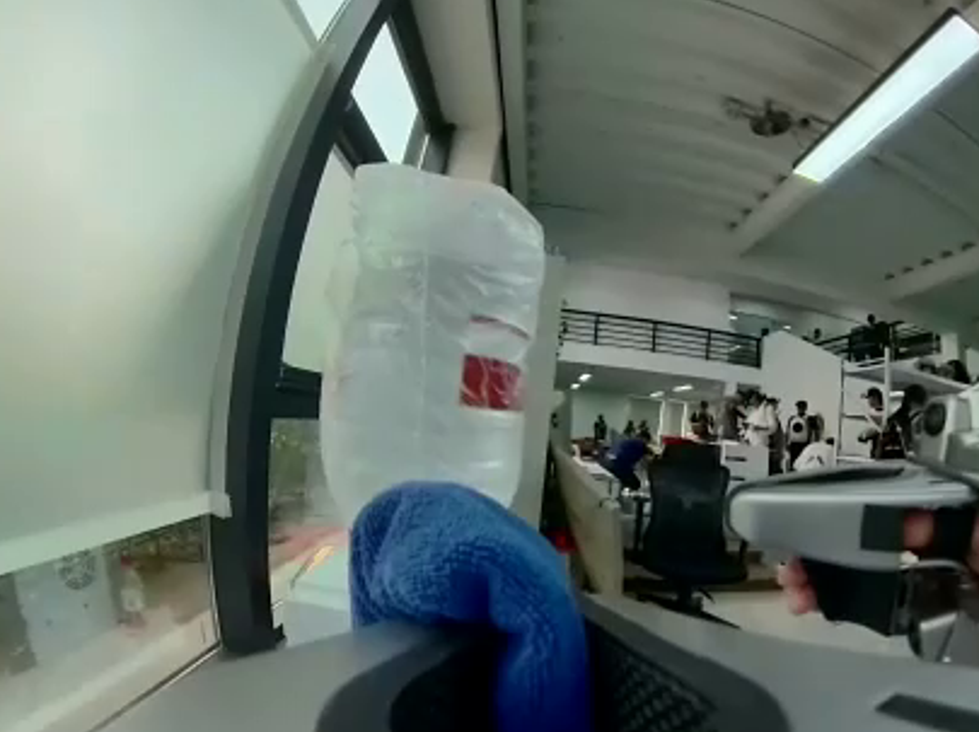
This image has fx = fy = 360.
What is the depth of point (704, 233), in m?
2.77
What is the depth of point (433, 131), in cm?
155.5
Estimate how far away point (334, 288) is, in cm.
36.8
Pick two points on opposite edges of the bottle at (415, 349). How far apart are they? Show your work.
Physical size ≈ 20.0 cm
Opposite edges: (337, 340), (522, 362)
Size in pixels = √((522 - 337)² + (362 - 340)²) = 186 px
